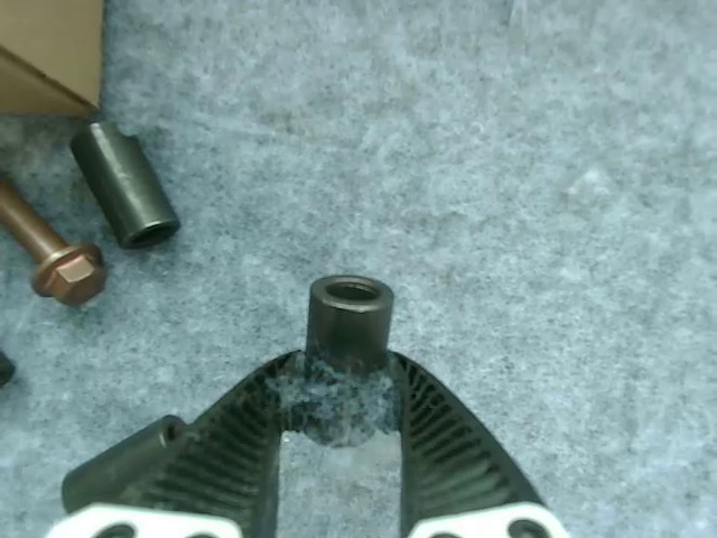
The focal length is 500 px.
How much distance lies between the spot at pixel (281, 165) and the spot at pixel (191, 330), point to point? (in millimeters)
It comes to 58 mm.
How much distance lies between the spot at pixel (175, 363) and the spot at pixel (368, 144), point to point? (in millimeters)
It comes to 90 mm.
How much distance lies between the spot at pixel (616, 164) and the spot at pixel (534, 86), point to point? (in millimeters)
It comes to 34 mm.
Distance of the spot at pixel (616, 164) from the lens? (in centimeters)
Its depth is about 15.4 cm.
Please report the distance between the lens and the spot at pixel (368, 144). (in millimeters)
That's 156 mm.
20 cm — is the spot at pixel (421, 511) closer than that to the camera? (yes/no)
Yes
